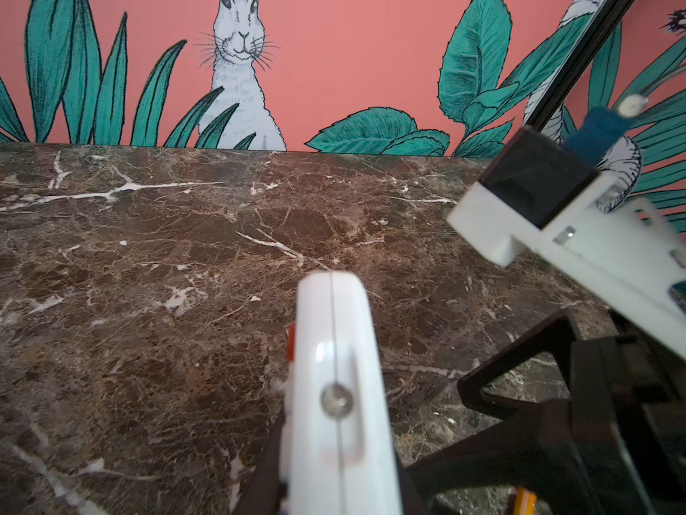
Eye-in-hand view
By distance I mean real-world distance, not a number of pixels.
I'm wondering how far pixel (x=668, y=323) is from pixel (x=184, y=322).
0.269 metres.
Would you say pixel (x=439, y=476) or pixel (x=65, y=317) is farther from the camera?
Pixel (x=65, y=317).
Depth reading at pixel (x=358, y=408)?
0.064 metres.
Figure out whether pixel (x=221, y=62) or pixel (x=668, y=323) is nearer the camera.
Pixel (x=668, y=323).
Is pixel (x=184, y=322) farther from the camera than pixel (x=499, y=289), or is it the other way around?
Pixel (x=499, y=289).
